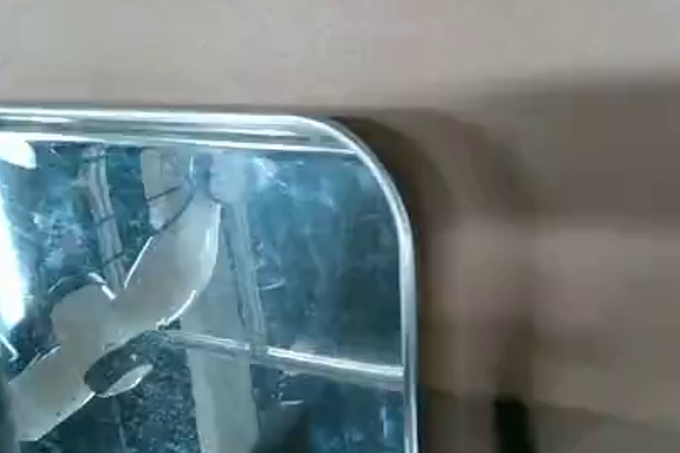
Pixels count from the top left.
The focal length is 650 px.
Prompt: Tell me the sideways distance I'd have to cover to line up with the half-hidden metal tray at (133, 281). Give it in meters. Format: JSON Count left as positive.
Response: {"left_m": 0.091}

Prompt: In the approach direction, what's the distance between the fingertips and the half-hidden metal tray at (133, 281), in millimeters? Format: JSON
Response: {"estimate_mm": 56}

